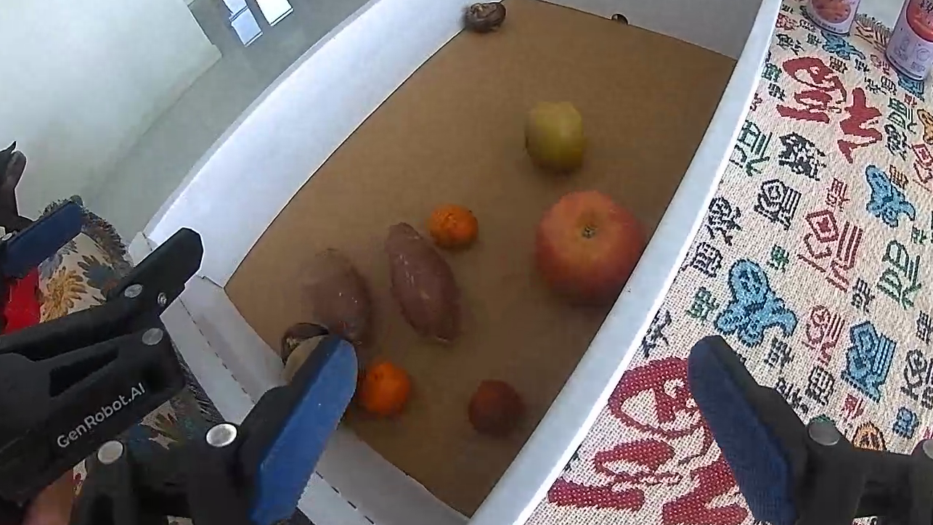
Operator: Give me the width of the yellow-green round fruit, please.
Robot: 4.2 cm
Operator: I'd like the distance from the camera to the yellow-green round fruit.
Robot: 30.6 cm
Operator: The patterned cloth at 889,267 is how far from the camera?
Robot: 25.1 cm
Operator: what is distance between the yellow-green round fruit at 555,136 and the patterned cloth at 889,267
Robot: 27.8 cm
